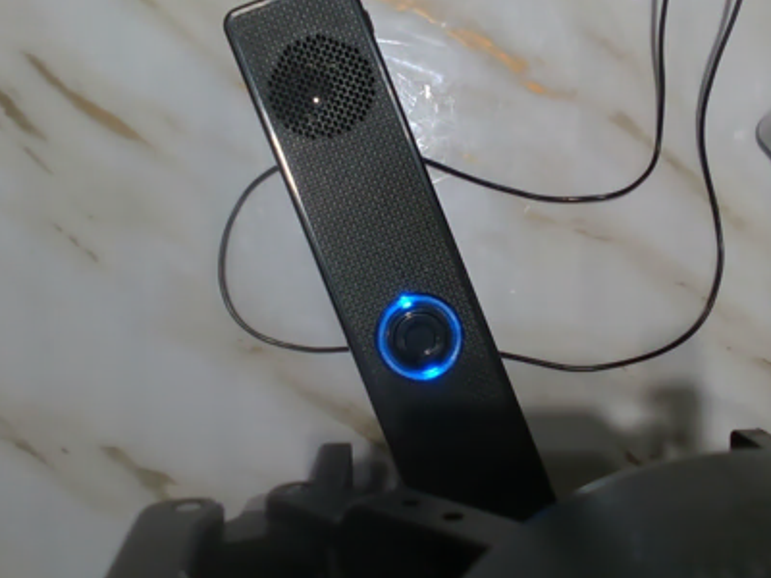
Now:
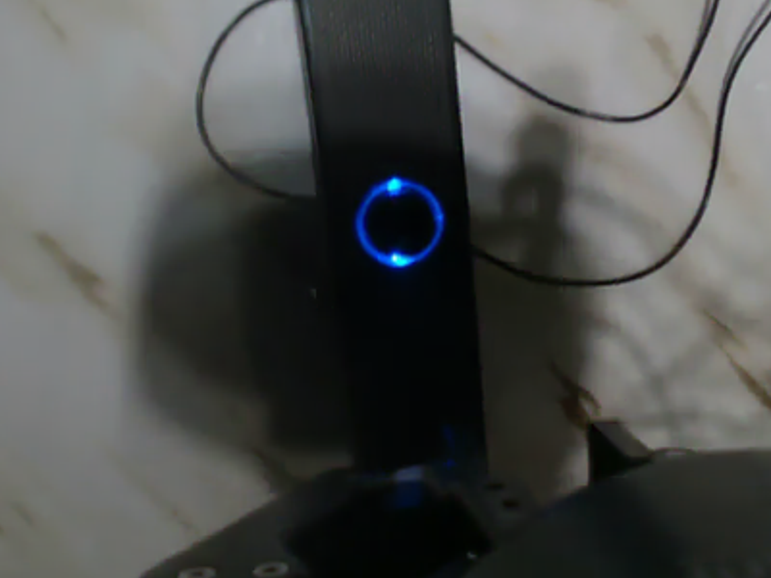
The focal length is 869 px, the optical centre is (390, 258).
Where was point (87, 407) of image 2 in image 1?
out of view
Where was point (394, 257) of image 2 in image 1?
[424, 371]
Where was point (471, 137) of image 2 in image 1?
[476, 250]
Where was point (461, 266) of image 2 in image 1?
[491, 365]
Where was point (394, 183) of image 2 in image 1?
[404, 301]
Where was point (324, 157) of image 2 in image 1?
[334, 292]
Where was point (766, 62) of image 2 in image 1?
[731, 108]
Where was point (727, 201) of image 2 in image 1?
[743, 244]
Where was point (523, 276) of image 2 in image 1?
[567, 369]
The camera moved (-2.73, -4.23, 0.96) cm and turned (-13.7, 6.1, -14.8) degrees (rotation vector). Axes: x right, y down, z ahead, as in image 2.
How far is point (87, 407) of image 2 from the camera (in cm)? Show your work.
Same point in image 1: out of view, so can't triangulate
Depth ≈ 43.0 cm
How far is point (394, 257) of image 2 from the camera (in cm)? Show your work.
Same point in image 1: (424, 371)
Lens distortion: small
Corrected for the turn = (424, 371) rotated by (13.7, -6.1, 14.8) degrees = (329, 157)
Disparity in y = 157 - 257 = -100 px
Pixels from centre = 157 - 258 = -101 px
Depth = (focal length * move down - pixels from centre * move ahead) / disparity = (869 * (-4.23) - (-101) * 0.96) / (-100) = (-3675.87 - (-96.96)) / (-100) = -3578.91 / (-100) = 35.8 cm
